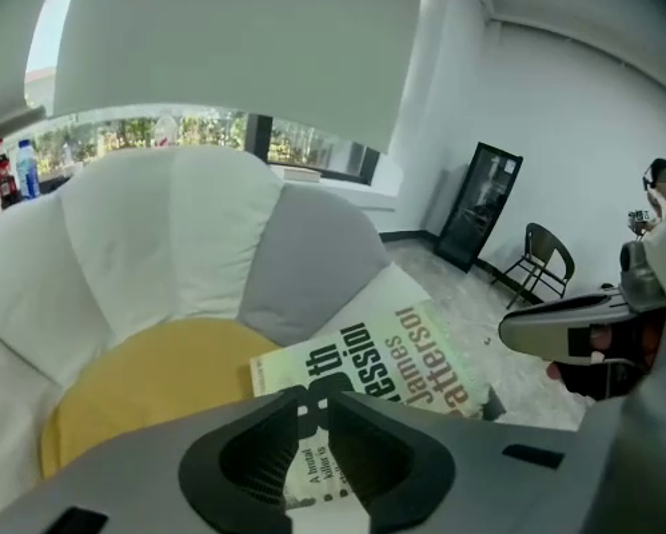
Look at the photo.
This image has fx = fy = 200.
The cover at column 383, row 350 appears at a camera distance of 0.218 meters.
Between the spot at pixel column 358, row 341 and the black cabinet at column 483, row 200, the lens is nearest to the spot at pixel column 358, row 341.
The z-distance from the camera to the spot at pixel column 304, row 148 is 1.179 meters.
